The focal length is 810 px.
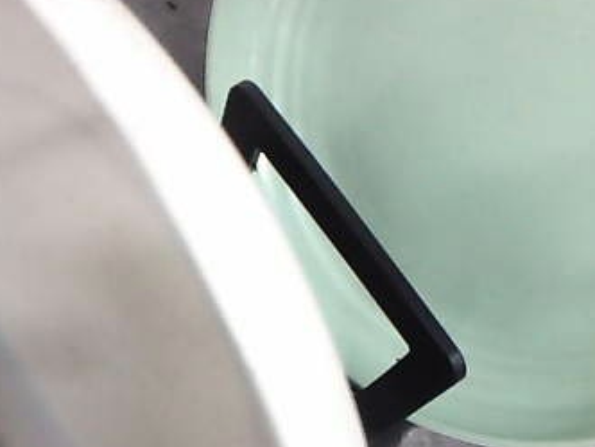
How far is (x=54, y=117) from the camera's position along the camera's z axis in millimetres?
150

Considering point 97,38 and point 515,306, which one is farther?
point 515,306

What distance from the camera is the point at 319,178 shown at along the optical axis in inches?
9.44

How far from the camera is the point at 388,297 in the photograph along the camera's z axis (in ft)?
0.764

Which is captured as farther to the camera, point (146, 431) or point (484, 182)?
point (484, 182)

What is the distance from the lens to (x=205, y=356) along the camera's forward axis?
5.64 inches

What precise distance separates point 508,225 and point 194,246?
0.187m

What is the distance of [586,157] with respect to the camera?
0.243 meters

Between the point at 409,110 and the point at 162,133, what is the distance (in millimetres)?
191

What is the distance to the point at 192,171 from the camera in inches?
3.64

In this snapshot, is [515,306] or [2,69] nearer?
[2,69]

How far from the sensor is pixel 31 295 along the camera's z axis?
18.8cm

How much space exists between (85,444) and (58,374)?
18 millimetres

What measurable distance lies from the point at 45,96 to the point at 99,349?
2.14 inches

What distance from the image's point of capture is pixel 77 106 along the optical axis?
0.144 m

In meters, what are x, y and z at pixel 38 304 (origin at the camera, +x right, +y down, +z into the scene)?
(-0.057, 0.018, 0.187)

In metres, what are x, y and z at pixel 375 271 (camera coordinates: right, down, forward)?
(0.022, 0.014, 0.233)

